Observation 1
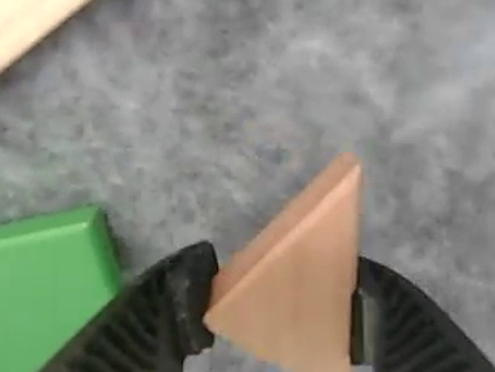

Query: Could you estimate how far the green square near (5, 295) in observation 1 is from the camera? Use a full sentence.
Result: Seen from the camera, the green square near (5, 295) in observation 1 lies at a depth of 5.1 inches.
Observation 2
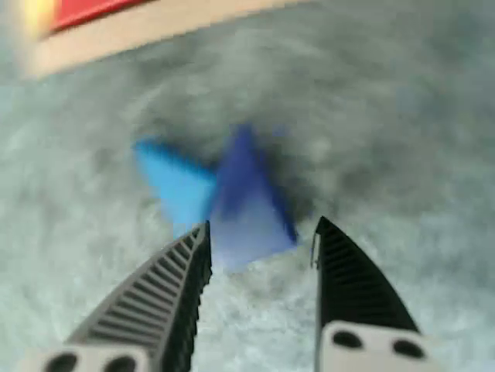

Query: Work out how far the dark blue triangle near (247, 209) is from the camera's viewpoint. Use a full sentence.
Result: From the viewpoint of this photo, the dark blue triangle near (247, 209) is 5.2 inches away.
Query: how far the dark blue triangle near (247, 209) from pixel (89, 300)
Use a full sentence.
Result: Measured in 3D, the distance from the dark blue triangle near (247, 209) to pixel (89, 300) is 4.5 inches.
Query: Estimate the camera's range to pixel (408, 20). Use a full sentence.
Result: From where the picture was taken, pixel (408, 20) is about 4.0 inches away.
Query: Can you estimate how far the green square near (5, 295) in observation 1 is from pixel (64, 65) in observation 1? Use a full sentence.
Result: Going straight from pixel (64, 65) in observation 1 to the green square near (5, 295) in observation 1 covers 1.7 inches.
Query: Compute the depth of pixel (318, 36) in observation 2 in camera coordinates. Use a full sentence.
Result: In camera coordinates, pixel (318, 36) in observation 2 has a depth of 4.3 inches.
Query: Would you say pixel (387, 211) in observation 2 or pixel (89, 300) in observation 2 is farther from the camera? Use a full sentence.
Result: Ranking pixel (387, 211) in observation 2 and pixel (89, 300) in observation 2 by depth, the farther comes out as pixel (89, 300) in observation 2.
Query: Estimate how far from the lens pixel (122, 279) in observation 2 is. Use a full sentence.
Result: The z-distance from the camera to pixel (122, 279) in observation 2 is 6.9 inches.
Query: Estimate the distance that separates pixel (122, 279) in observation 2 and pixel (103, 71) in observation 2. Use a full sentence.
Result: From pixel (122, 279) in observation 2 to pixel (103, 71) in observation 2 it is 3.9 inches.
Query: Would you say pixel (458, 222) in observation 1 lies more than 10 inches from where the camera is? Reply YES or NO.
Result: NO
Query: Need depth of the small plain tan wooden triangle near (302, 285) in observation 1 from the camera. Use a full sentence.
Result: The distance from the camera to the small plain tan wooden triangle near (302, 285) in observation 1 comes out to 4.7 inches.
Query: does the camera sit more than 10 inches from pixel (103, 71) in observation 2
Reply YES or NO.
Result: NO
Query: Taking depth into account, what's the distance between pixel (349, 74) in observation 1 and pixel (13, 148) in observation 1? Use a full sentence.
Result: The distance of pixel (349, 74) in observation 1 from pixel (13, 148) in observation 1 is about 2.4 inches.
